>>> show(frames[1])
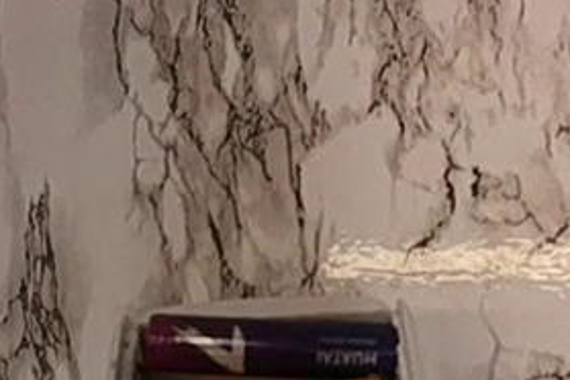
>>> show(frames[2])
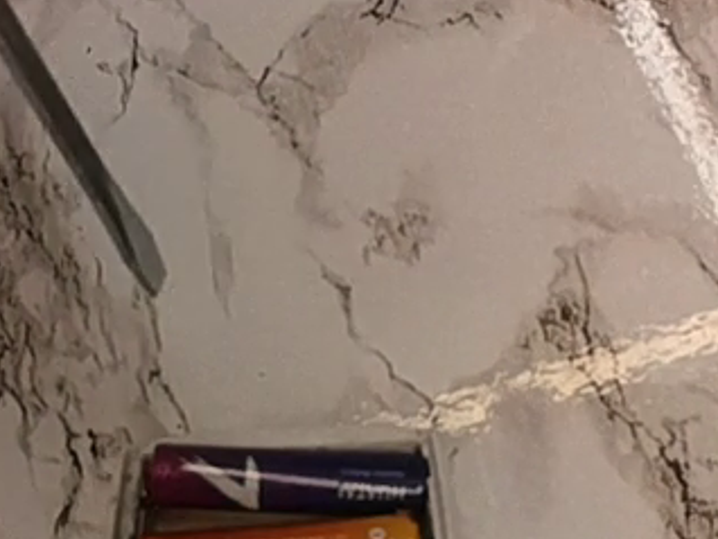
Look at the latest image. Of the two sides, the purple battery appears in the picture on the left.
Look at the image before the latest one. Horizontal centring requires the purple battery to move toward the right.
